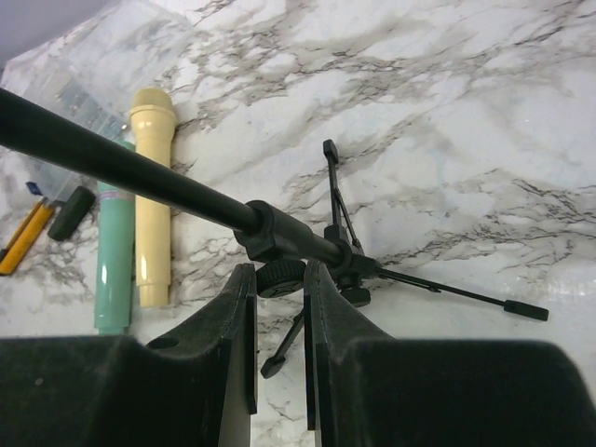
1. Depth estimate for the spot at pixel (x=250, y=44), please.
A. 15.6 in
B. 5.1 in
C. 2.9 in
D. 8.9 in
A.
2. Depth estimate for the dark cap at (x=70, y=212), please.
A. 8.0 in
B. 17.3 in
B.
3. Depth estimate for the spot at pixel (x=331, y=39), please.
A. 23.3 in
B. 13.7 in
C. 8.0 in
B.
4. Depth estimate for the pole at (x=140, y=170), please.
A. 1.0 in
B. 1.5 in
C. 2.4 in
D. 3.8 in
D.
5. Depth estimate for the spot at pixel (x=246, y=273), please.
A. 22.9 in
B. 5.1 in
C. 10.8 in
B.
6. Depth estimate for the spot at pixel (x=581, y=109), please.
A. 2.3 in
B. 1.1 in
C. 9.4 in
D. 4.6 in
C.
